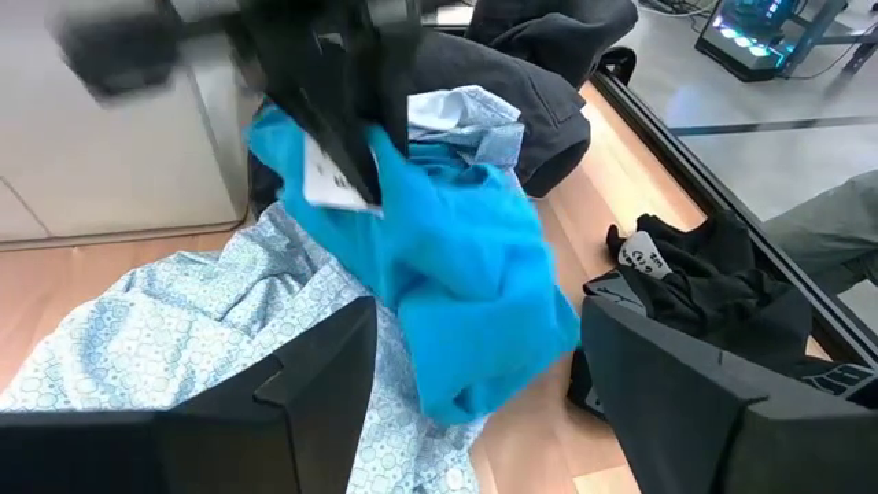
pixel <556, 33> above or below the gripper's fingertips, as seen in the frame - Above.
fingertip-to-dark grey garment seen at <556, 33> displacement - Right 9.9 centimetres, then up 9.7 centimetres, then forward 35.3 centimetres.
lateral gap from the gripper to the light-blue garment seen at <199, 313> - Left 14.2 centimetres.
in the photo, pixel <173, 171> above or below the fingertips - Above.
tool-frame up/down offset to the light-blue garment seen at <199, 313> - Down 6.4 centimetres.
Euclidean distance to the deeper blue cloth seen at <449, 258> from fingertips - 7.4 centimetres.
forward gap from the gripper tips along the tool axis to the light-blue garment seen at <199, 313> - 12.3 centimetres.
